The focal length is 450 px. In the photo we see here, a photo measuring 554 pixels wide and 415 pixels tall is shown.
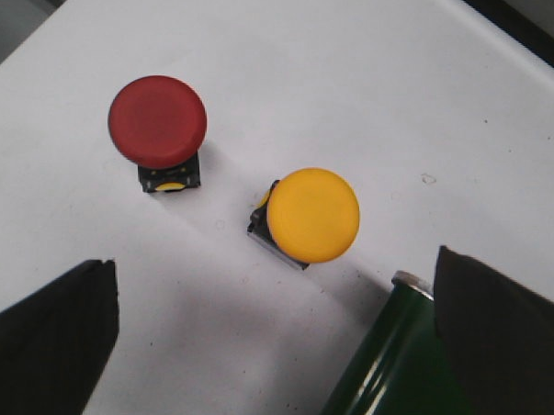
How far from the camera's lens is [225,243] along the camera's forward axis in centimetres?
25.0

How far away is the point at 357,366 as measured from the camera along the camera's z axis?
18.7 centimetres

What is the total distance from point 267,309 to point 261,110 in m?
0.11

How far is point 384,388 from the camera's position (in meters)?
0.18

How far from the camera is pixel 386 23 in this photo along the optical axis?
0.29m

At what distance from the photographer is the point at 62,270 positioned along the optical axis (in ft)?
0.77

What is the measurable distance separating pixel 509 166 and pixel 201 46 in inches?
8.02

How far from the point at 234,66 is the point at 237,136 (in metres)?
0.04

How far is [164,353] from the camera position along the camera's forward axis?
237mm

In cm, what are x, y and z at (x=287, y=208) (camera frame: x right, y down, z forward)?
(0.4, 0.1, 18.2)

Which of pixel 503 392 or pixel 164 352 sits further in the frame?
pixel 164 352

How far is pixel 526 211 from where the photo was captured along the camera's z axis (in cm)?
28.0

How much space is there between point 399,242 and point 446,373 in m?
0.09

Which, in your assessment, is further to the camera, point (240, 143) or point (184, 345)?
point (240, 143)

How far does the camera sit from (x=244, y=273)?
0.25 m

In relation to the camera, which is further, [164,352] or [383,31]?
[383,31]

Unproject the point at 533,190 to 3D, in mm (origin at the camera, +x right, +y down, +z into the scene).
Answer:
(159, -11, 283)

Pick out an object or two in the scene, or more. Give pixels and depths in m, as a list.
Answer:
- yellow button [312, 214]: 0.182 m
- red button [156, 124]: 0.179 m
